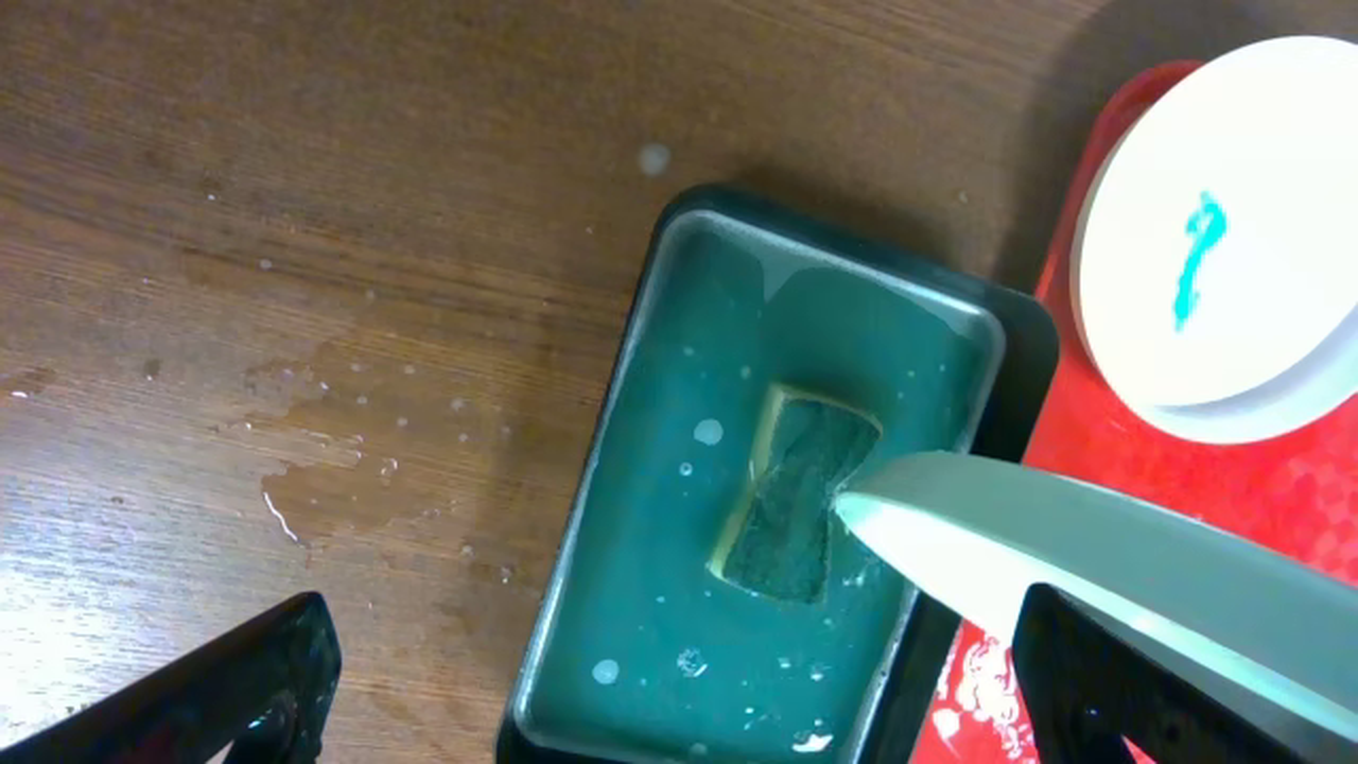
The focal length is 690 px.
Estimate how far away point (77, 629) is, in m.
0.295
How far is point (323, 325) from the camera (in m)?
0.296
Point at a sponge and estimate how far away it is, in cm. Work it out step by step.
Position in the image: (813, 436)
Edge pixels: (762, 592), (828, 400)
Size in pixels = √((828 - 762)² + (592 - 400)²) = 203 px
Physical size ≈ 9.2 cm
Depth = focal length × physical size / size in pixels = 690 × 9.2 / 203 = 31.3 cm
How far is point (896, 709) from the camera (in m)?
0.340
